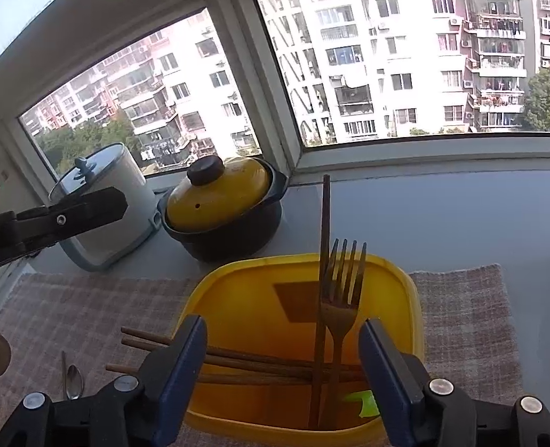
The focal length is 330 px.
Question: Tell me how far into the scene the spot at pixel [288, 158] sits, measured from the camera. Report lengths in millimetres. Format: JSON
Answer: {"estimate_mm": 541}

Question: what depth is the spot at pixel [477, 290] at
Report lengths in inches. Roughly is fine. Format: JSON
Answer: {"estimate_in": 11}

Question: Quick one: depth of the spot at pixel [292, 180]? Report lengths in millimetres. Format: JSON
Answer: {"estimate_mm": 546}

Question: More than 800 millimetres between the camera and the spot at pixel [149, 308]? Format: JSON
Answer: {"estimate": false}

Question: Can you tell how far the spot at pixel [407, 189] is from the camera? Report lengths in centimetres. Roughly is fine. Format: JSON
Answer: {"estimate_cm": 45}

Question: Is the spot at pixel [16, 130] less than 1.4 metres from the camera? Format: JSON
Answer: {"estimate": true}

